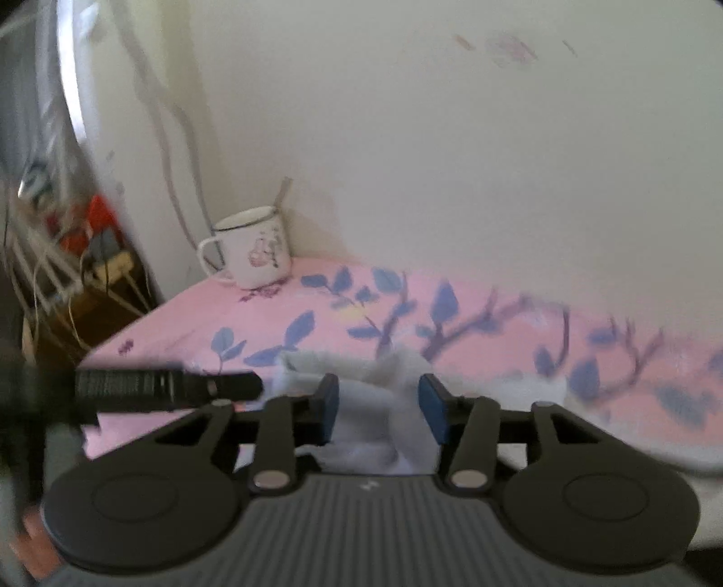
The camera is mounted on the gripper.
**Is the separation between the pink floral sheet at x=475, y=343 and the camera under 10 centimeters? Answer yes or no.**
no

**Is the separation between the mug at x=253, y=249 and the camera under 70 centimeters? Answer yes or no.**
yes

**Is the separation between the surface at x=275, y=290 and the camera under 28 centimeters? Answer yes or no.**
no

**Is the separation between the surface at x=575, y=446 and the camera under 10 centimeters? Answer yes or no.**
yes

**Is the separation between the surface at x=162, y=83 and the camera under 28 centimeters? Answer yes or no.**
no

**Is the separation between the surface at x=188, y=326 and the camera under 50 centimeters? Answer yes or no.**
yes

